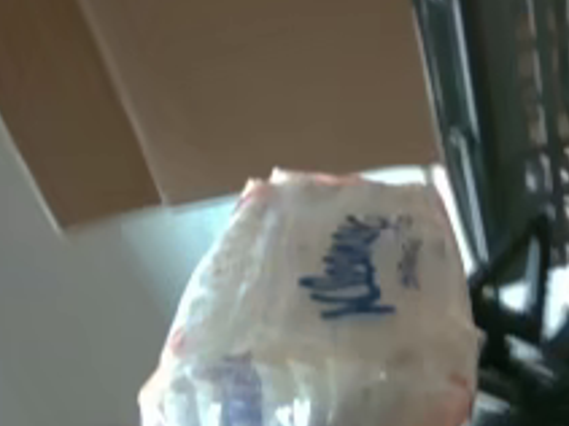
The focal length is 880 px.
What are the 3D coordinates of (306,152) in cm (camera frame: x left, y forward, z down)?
(-2.7, 100.8, -6.9)

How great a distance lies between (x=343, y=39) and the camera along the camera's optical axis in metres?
0.921

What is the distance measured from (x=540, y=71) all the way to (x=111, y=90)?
57.6cm

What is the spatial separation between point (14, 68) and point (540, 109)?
0.633m

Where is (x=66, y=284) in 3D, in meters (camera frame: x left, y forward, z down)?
(0.684, 2.798, 0.228)

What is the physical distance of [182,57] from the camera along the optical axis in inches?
37.38

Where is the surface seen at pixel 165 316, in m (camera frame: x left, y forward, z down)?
(0.382, 2.878, 0.341)

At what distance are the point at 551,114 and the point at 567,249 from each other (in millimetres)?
101

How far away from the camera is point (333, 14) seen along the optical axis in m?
0.905

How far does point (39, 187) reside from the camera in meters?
1.056

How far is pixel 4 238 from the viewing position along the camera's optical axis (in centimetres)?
270.4

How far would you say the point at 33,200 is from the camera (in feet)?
8.661

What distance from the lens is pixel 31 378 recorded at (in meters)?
2.992

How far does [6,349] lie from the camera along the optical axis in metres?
2.922

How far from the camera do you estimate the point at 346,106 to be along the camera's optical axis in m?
0.967
